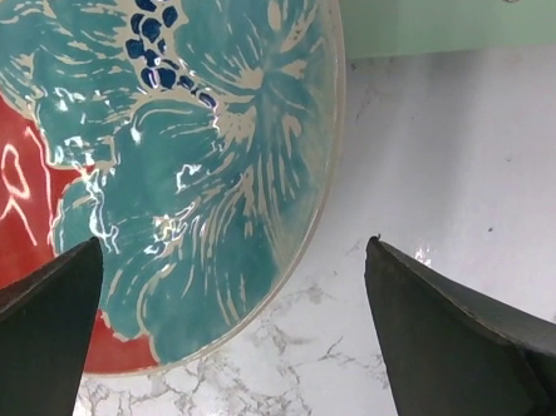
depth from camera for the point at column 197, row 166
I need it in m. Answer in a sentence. In camera coordinates, the point at column 197, row 166 has a depth of 0.172 m.
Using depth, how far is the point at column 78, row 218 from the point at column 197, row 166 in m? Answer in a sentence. In the real scene, the point at column 78, row 218 and the point at column 197, row 166 are separated by 0.057 m, point to point.
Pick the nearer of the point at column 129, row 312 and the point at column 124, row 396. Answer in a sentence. Of the two, the point at column 129, row 312 and the point at column 124, row 396, the one nearest the camera is the point at column 129, row 312.
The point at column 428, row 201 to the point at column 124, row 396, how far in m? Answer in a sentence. The actual distance between the point at column 428, row 201 and the point at column 124, row 396 is close to 0.179 m.
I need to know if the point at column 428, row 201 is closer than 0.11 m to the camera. no
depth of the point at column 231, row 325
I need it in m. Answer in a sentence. The distance from the camera to the point at column 231, row 325 is 0.169 m.
